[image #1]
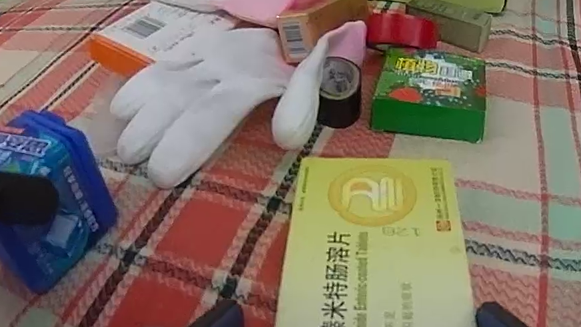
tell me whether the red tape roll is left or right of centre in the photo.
Right
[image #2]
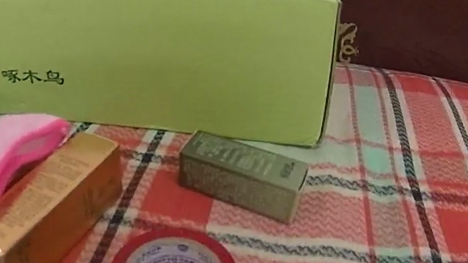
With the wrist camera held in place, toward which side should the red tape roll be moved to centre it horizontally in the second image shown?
Right
